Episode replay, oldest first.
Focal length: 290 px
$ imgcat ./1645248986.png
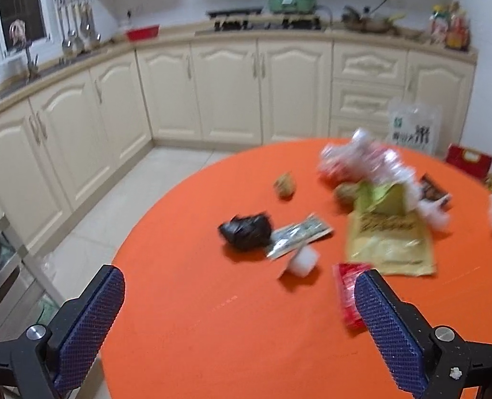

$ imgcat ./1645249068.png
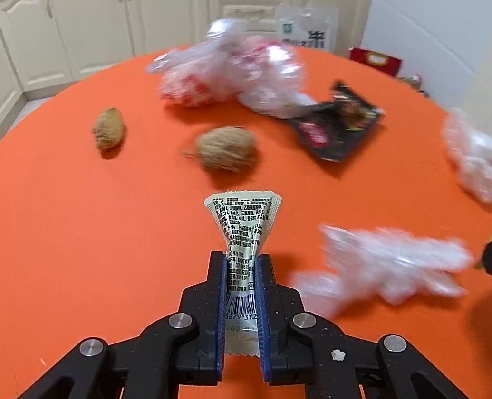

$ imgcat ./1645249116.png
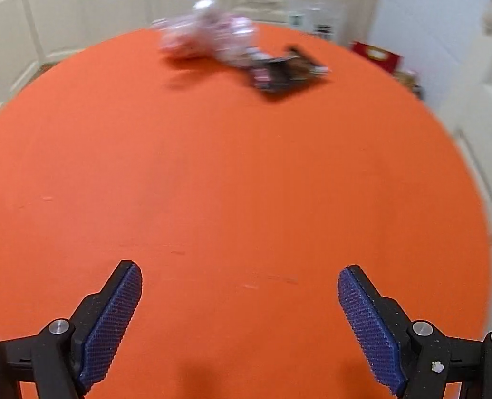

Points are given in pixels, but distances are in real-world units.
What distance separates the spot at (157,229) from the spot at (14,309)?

Straight line: 0.153 m.

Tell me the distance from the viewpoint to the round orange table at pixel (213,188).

I'd estimate 0.275 m.

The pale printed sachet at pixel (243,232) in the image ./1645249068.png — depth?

Roughly 0.121 m.

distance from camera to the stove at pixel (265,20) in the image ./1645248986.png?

1.530 m.

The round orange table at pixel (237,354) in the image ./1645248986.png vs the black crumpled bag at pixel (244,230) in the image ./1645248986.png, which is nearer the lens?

The round orange table, I think.

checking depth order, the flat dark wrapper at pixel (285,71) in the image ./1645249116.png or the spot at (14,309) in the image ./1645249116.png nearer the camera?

The spot at (14,309) in the image ./1645249116.png is closer to the camera.

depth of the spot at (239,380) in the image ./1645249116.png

It's 0.183 m away.

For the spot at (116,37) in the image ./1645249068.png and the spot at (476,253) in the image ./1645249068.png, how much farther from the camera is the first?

by 1.080 m

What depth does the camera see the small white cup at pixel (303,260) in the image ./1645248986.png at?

Close to 0.340 m.

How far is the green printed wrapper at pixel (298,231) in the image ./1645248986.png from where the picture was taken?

Roughly 0.398 m.

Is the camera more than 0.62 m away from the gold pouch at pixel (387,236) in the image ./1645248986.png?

no

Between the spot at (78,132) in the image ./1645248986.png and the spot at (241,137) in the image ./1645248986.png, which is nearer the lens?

the spot at (78,132) in the image ./1645248986.png

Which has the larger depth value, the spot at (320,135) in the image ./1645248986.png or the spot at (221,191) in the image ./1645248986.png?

It's the spot at (320,135) in the image ./1645248986.png.

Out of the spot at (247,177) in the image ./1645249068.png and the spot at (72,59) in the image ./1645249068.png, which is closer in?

That's the spot at (247,177) in the image ./1645249068.png.

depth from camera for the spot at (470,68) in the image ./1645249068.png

Around 0.719 m.

